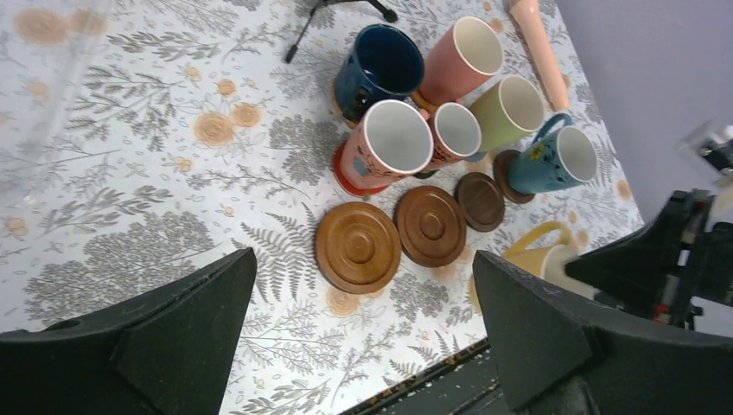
Suppose the left side of the image were blacked out. Would the pale green mug at (502,117) be hidden?
A. yes B. no
B
Suppose the pale green mug at (502,117) was the goal and the gripper had been traveling to the right as the camera sees it. Has it overshot or stopped short?
A. stopped short B. overshot
A
